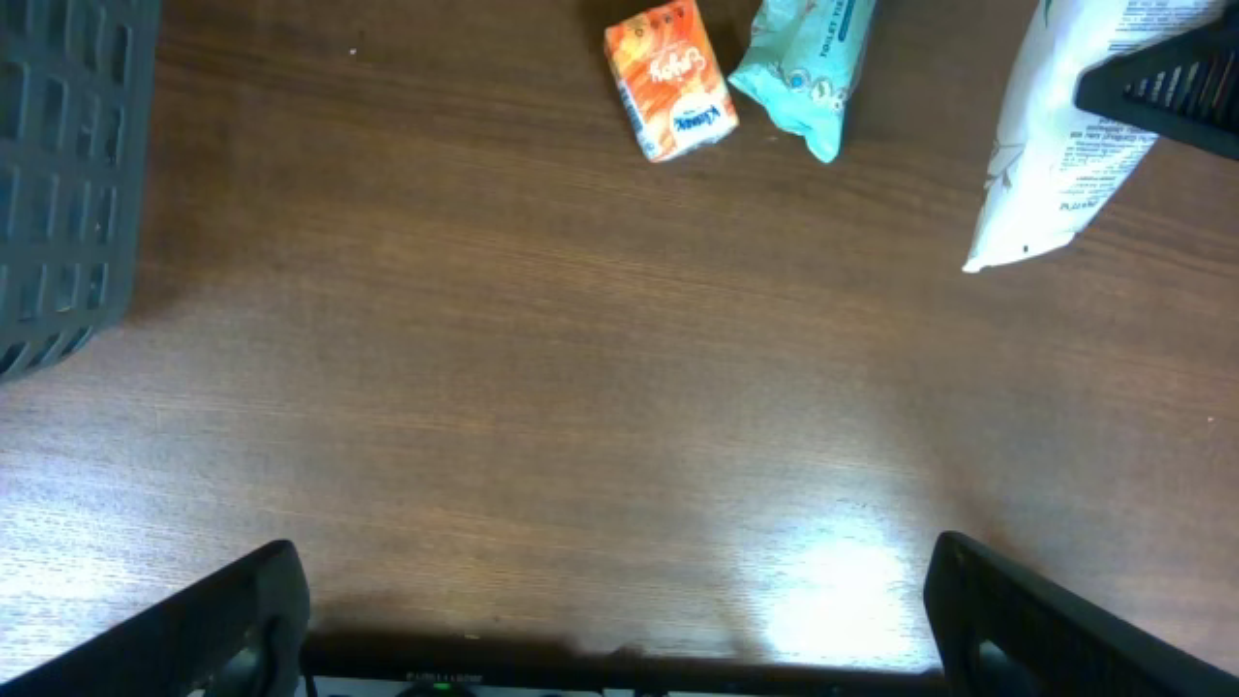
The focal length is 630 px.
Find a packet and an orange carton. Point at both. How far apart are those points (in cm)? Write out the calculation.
Packet: at (798, 74), depth ≈ 33.6 cm
Orange carton: at (661, 55), depth ≈ 34.0 cm
Offset across the image ≈ 7.5 cm
Depth offset = 34.0 - 33.6 = 0.4 cm
Distance = sqrt(offset across the image^2 + depth offset^2) = sqrt(7.5^2 + 0.4^2) = 7.5 cm
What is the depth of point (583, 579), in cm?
40.2
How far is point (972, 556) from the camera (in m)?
0.09
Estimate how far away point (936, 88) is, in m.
0.40
